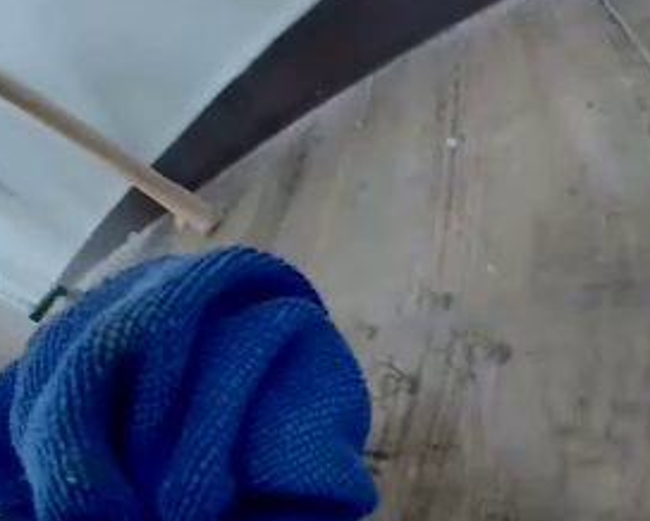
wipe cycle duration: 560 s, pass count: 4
Question: What's the distance to the surface at column 166, row 127 from the camera position (cm)? Just the number.
Answer: 45.9

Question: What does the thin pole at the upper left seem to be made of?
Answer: Probably wood

Question: Depth estimate for the cloth at column 182, row 412, please. I need it in cm. Just the number.
Answer: 6.2

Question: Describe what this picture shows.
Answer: A bunched blue cloth fills the lower left in front of a worn, marked grey-brown surface, with a thin tan pole, a dark strip and a pale area at the upper left.

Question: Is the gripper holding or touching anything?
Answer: No gripper fingers can be clearly seen, but a bunched blue cloth is right in front of the camera, where a gripper could be holding it.

Question: Depth to the surface at column 483, row 519, please. I need it in cm. Just the number.
Answer: 10.0

Question: Tell me how far it is between the cloth at column 182, row 412 and the surface at column 146, row 118. I need it in cm. Just the number.
Answer: 49.8

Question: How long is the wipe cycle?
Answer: The wipe cycle lasts 560 s.

